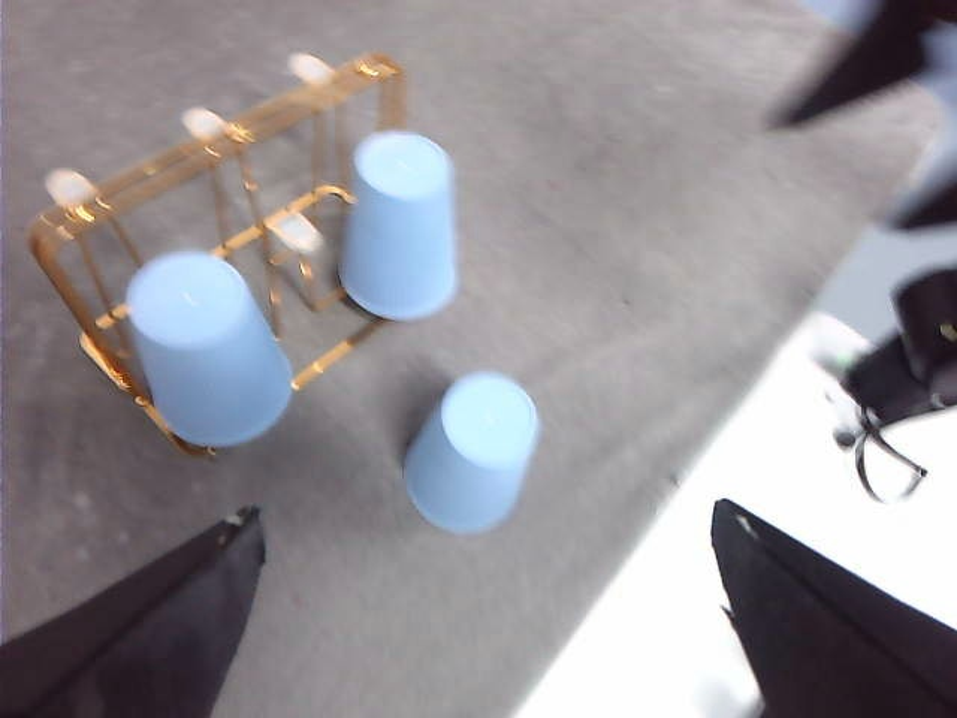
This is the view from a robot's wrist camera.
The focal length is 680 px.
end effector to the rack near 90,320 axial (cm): 26.4
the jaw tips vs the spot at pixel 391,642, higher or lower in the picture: higher
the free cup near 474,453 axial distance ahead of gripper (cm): 21.8
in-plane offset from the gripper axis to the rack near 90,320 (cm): left by 22.7, down by 4.4
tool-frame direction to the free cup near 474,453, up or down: down
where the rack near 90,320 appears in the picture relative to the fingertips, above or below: above
